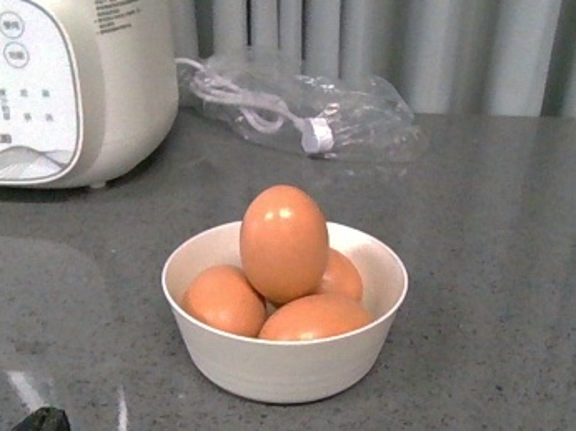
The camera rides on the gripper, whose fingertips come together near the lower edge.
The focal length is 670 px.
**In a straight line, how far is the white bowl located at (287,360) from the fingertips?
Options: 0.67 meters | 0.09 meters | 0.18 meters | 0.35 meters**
0.18 meters

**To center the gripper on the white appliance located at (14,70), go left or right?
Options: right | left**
left

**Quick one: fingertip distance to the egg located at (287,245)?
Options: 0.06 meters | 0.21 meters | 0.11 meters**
0.21 meters

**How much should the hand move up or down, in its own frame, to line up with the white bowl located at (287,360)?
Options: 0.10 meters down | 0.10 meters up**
0.10 meters down

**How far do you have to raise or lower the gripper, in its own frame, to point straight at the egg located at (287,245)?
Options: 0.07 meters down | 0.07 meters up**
0.07 meters down

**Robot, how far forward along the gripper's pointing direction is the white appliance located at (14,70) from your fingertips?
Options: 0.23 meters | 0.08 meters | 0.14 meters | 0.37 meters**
0.37 meters

